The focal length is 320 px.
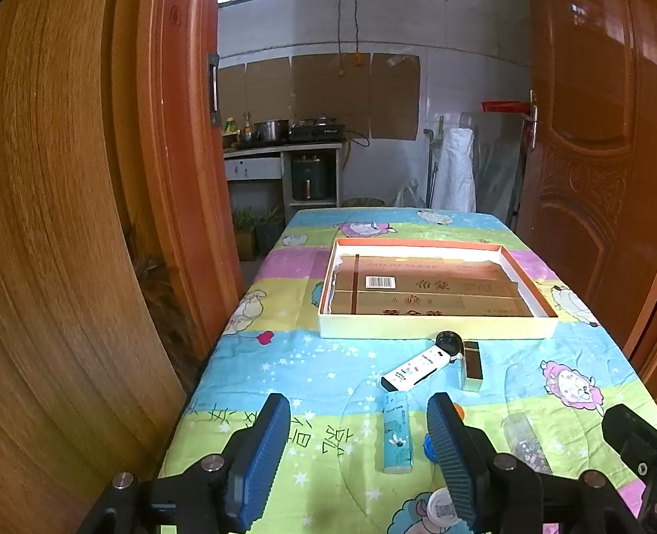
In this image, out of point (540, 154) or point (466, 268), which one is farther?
point (540, 154)

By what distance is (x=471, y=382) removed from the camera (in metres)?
0.27

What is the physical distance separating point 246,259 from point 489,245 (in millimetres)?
1761

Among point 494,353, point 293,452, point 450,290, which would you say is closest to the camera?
point 293,452

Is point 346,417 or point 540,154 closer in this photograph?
point 346,417

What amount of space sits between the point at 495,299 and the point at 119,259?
450 millimetres

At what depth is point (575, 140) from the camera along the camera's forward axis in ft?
2.33

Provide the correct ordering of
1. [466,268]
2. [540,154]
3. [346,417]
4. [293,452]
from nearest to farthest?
1. [293,452]
2. [346,417]
3. [466,268]
4. [540,154]

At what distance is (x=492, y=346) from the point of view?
32.5 cm

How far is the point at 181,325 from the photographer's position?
31.7cm

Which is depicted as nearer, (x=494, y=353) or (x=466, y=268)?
(x=494, y=353)

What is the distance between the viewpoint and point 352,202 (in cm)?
218.9

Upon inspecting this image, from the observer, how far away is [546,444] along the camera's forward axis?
0.20m

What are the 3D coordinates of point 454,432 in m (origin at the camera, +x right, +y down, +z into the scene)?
(0.038, 0.049, 0.081)

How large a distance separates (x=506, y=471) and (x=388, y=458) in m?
0.18

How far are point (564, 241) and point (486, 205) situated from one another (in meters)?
0.90

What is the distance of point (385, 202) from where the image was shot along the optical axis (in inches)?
88.77

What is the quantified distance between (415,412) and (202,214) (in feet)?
1.03

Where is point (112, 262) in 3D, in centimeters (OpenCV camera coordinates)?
(-17.4, -1.1, 21.5)

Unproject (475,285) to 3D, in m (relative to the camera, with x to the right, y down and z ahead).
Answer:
(0.217, 0.023, 0.439)

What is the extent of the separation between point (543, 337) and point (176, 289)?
0.44m

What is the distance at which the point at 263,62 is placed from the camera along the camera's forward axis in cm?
195.7

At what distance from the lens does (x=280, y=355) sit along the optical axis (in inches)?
13.17
